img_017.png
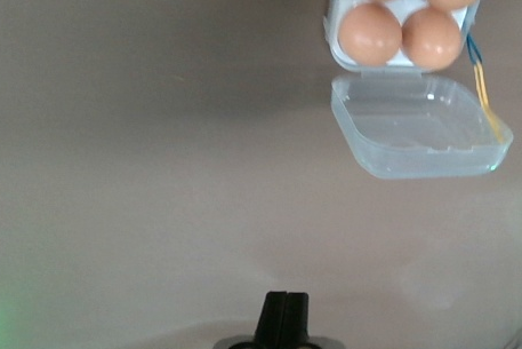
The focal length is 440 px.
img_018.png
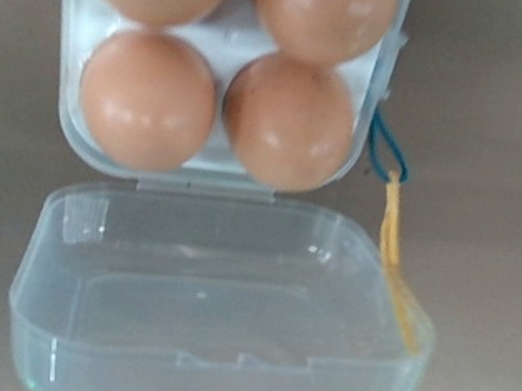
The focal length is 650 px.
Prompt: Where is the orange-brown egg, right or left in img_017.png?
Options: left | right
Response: right

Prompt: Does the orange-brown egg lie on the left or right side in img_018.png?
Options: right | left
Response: left

